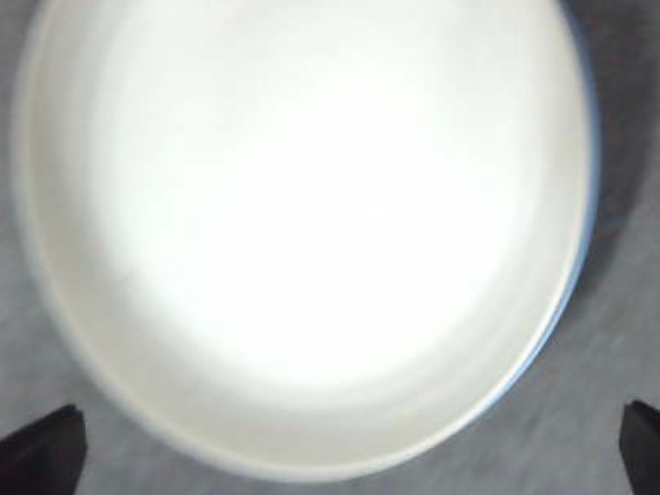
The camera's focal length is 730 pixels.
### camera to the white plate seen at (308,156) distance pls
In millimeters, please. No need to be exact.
approx. 266 mm

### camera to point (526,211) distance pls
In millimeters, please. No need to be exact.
approx. 236 mm

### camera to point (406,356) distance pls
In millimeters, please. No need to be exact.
approx. 257 mm

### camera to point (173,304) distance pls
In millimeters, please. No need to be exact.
approx. 296 mm

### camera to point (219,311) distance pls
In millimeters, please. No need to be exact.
approx. 290 mm

